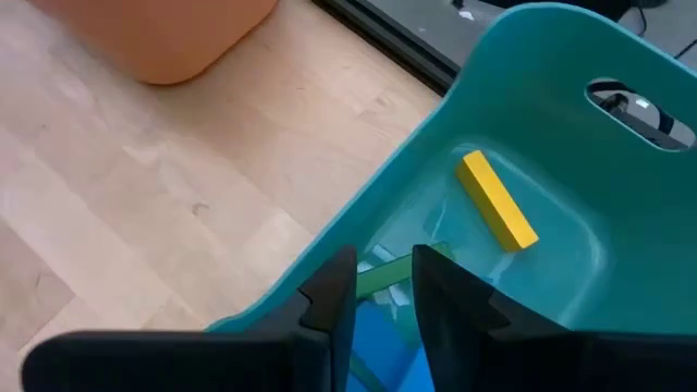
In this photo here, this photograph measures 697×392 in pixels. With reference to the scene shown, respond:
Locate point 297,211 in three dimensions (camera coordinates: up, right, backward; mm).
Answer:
(-11, -40, -267)

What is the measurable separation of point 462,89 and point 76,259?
0.947 ft

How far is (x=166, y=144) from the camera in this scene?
0.914 ft

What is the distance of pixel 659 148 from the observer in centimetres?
20.0

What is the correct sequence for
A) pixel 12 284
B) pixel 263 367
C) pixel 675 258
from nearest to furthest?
1. pixel 263 367
2. pixel 675 258
3. pixel 12 284

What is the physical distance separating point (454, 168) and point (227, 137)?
182 mm

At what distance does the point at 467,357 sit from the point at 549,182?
0.247 metres

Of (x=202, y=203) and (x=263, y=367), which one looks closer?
(x=263, y=367)

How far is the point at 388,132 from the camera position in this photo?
0.287 m

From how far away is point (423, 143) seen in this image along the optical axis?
22.5cm

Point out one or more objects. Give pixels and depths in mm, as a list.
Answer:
- teal bin (566, 196): 268 mm

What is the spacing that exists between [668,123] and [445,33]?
171 millimetres

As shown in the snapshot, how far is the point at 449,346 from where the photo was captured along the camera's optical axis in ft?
0.245

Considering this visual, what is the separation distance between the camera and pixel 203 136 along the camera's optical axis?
28.1cm

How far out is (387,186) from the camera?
0.224m

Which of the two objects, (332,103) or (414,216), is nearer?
(414,216)

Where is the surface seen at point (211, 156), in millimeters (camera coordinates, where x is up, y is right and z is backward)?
(32, -109, -277)

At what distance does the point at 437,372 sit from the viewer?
8.2 centimetres
